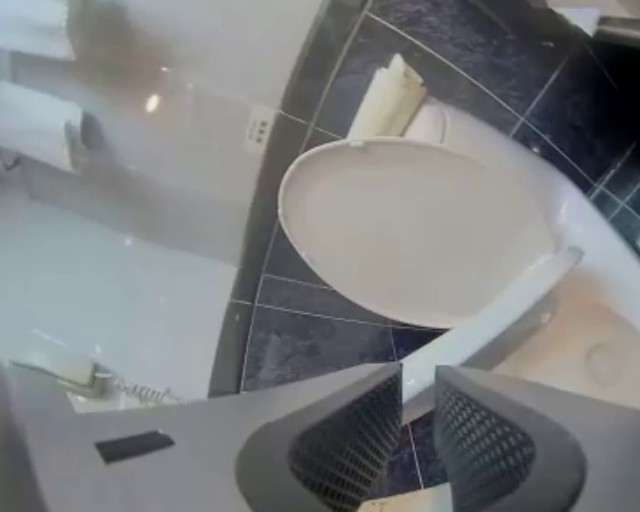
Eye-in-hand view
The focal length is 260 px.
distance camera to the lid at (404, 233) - 16 inches
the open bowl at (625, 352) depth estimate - 11 inches
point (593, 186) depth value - 19 inches
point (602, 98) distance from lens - 13 inches
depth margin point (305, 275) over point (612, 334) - 20 inches
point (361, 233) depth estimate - 17 inches
